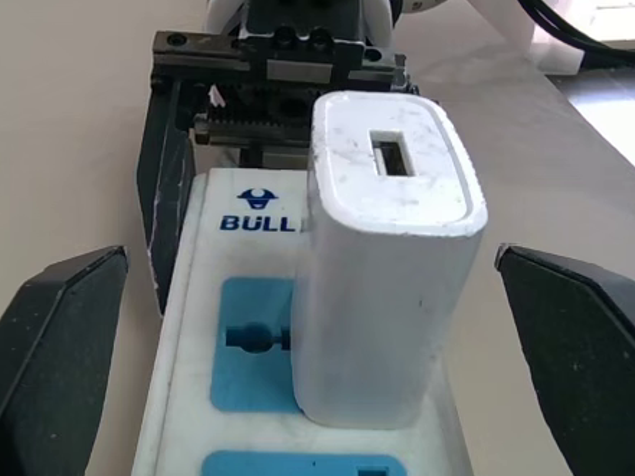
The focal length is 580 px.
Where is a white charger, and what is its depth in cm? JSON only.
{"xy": [380, 258], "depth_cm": 7.7}
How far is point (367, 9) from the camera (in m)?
0.177
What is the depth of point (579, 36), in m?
0.295
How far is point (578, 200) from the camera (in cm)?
20.8
